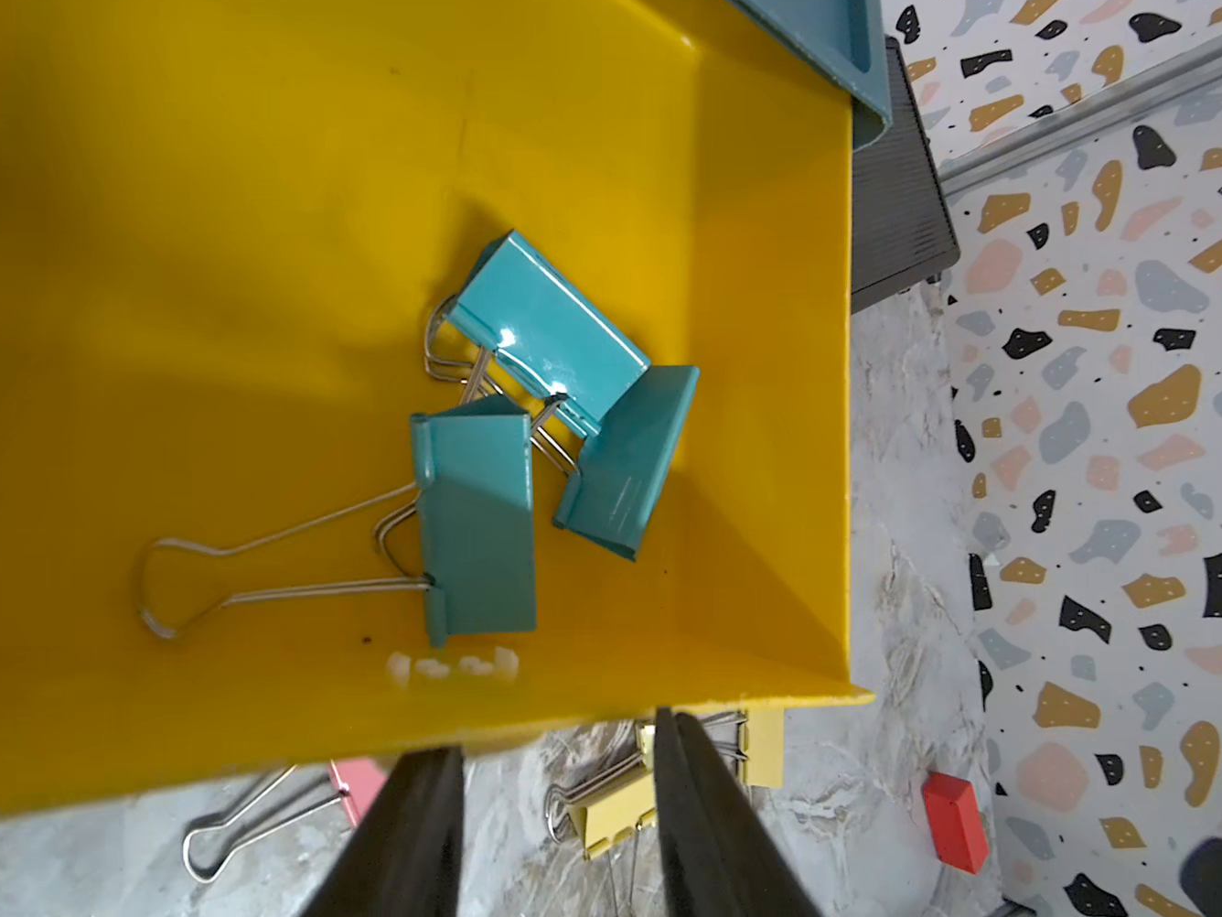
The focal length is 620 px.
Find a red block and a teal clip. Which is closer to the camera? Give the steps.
Red block: pixel (959, 835), depth ≈ 48.8 cm
Teal clip: pixel (605, 502), depth ≈ 15.9 cm
Depths: 15.9 < 48.8
Closer: teal clip
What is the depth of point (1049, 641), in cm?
61.5
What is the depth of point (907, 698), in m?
0.519
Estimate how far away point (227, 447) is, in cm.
12.7
